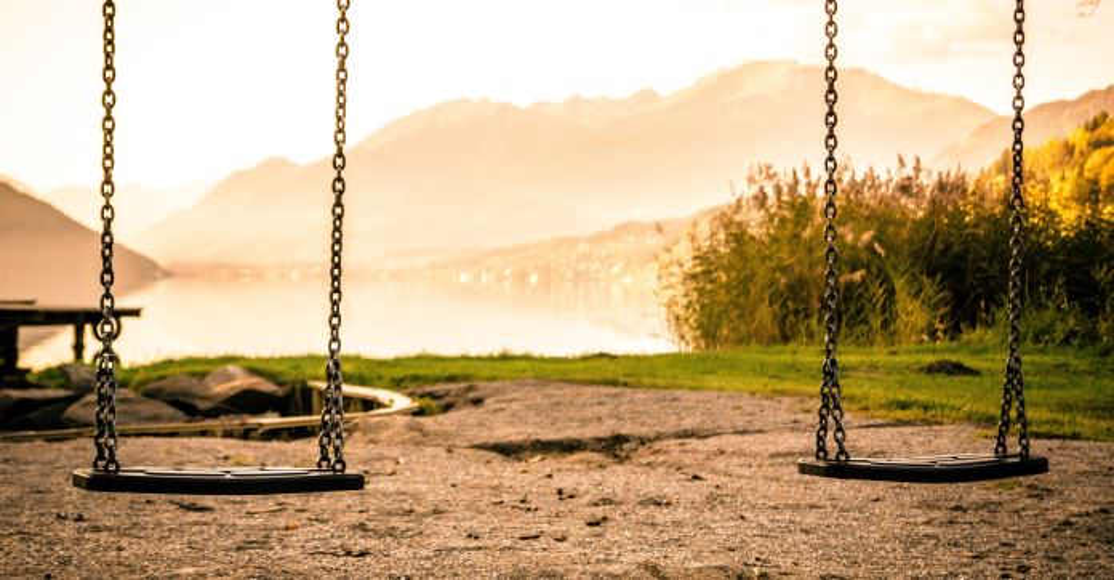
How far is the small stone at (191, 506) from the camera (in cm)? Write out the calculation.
Edge pixels: (168, 501), (213, 509)
Physical size ≈ 24.2 cm
Apparent size = √((213 - 168)² + (509 - 501)²) = 46 px
Focal length ≈ 1320 px
Depth = focal length · physical size / apparent size = 1320 · 24.2 / 46 = 694.4 cm
